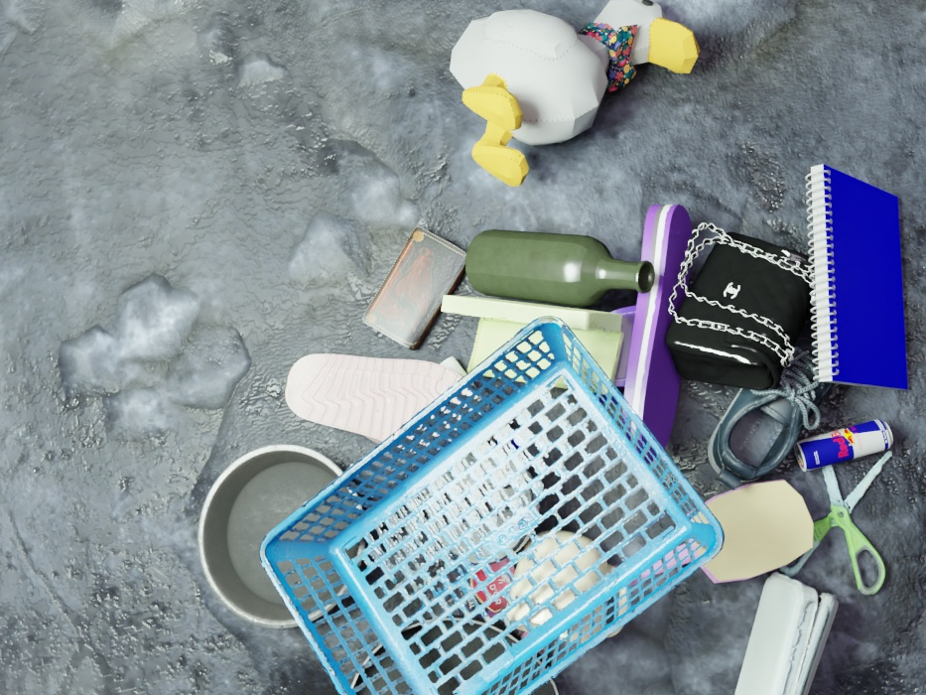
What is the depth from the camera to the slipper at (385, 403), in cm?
97.2
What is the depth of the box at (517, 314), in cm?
91.8
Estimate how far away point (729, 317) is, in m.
0.847
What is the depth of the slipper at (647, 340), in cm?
94.8
